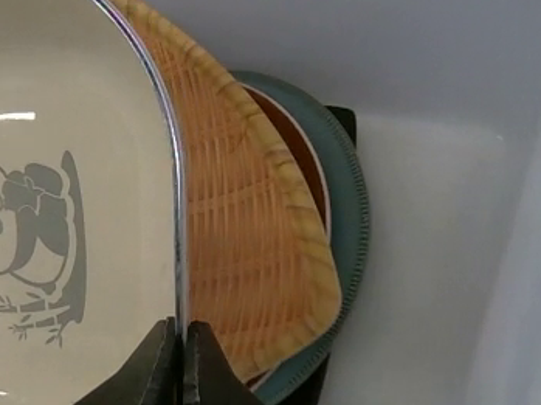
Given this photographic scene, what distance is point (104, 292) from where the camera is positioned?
0.186 m

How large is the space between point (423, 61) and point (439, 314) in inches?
5.19

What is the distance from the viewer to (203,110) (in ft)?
1.082

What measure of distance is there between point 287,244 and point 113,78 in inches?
4.96

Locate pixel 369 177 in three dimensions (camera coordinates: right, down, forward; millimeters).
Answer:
(58, -14, 373)

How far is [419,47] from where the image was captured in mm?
325

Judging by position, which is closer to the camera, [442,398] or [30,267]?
[30,267]

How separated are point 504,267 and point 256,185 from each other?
0.423 feet

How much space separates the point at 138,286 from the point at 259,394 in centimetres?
13.9

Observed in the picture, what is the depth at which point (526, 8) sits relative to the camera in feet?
0.867

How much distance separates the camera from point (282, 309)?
26.9cm

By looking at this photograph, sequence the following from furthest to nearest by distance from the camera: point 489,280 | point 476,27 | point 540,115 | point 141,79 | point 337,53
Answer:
1. point 337,53
2. point 489,280
3. point 476,27
4. point 540,115
5. point 141,79

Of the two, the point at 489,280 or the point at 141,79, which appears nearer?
the point at 141,79

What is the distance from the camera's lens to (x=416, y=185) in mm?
361

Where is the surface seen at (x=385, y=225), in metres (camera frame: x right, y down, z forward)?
(0.065, 0.014, 0.358)

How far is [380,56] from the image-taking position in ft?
1.125

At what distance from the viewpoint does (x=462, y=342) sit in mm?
317

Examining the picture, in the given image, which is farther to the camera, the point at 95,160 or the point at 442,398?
the point at 442,398

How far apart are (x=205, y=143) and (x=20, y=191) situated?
14.7 cm

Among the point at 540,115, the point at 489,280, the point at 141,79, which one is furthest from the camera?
the point at 489,280

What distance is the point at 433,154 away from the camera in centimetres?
36.4

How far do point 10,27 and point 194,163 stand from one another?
157 mm

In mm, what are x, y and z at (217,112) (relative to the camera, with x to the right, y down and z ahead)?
(-28, -47, 324)
